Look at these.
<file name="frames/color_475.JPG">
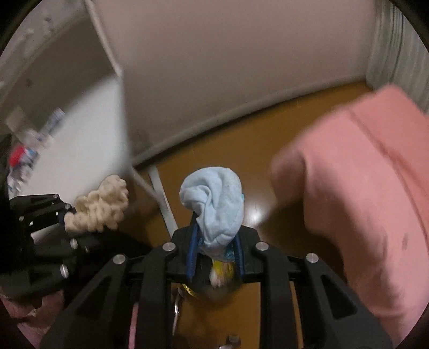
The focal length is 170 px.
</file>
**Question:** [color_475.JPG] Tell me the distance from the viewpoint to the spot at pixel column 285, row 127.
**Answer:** 1040 mm

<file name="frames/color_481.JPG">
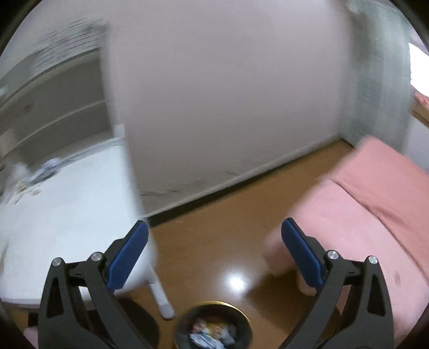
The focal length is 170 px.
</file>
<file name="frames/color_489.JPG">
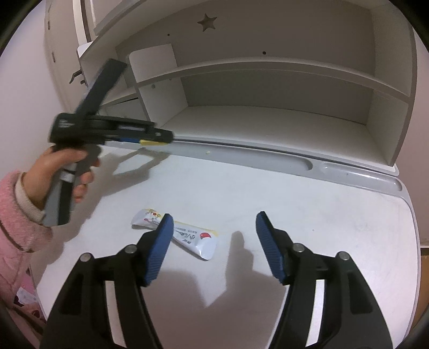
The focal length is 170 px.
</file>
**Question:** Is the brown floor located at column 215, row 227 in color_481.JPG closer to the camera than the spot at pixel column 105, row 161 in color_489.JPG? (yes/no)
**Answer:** no

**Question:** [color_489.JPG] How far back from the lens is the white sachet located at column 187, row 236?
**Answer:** 152 mm

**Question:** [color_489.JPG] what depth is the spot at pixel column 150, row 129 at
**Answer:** 205 mm

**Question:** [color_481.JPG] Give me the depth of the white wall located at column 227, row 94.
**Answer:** 731 mm

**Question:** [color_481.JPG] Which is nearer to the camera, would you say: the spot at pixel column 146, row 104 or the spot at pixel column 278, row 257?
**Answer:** the spot at pixel column 278, row 257

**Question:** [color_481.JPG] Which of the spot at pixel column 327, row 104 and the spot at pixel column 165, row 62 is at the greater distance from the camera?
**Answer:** the spot at pixel column 327, row 104

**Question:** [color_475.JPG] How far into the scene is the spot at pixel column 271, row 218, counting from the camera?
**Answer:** 741 mm

